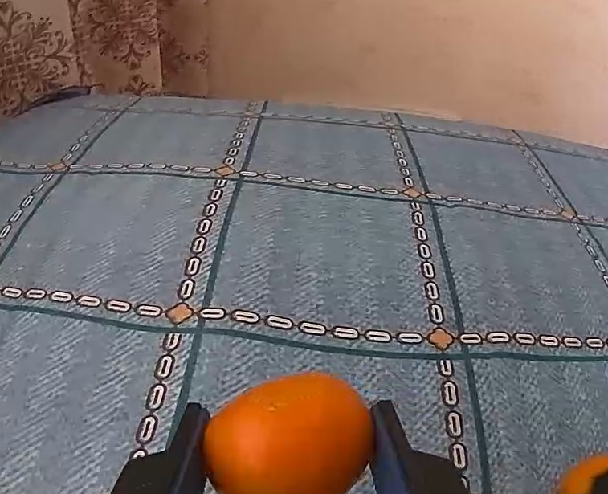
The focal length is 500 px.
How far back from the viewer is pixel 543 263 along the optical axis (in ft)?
0.941

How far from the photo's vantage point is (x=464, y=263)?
10.96 inches

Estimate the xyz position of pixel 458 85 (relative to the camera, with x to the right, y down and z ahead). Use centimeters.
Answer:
(34.6, -36.8, 103.7)

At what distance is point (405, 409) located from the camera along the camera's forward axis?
20.1cm

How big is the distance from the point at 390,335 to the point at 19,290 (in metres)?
0.193

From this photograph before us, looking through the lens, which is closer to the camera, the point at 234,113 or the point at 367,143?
the point at 367,143

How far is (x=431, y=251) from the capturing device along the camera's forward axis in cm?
28.5

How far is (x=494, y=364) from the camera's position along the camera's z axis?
0.223 meters

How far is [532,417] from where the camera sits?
0.200 m

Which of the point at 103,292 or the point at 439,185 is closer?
the point at 103,292

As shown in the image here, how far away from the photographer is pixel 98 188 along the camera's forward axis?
30.7 cm

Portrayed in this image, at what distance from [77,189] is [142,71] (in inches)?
17.27

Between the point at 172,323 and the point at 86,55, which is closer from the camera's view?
the point at 172,323

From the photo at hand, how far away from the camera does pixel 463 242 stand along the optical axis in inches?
11.57

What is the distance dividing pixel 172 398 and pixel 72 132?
0.933ft

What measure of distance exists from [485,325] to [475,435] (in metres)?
0.068

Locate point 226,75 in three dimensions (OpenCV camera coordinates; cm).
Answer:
(-17.5, -39.5, 107.9)
